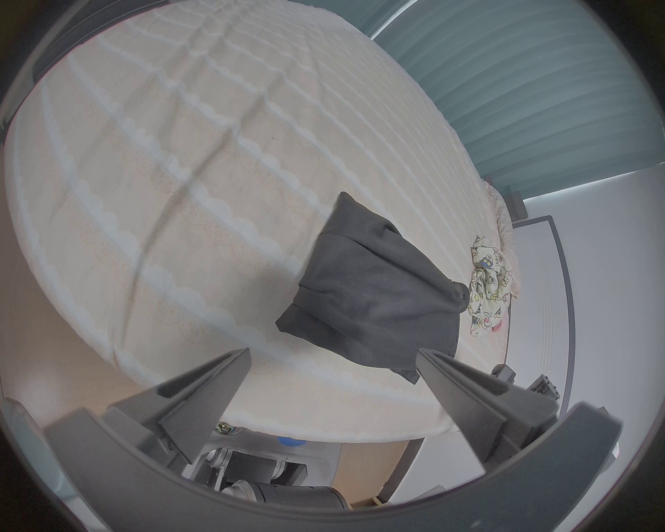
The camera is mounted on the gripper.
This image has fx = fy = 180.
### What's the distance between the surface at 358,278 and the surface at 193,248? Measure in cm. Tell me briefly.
Close to 15.4 cm.

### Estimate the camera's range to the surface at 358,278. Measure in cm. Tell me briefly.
Around 18.2 cm.

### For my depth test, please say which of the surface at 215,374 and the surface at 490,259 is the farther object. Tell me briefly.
Looks like the surface at 490,259.

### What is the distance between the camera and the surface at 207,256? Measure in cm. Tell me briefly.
That's 13.0 cm.

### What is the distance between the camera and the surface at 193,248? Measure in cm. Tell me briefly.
It's 12.4 cm away.

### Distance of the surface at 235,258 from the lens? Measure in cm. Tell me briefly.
That's 14.3 cm.

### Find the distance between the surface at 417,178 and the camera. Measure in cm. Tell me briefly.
Roughly 34.7 cm.

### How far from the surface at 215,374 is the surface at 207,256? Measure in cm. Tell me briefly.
Somewhere around 10.3 cm.

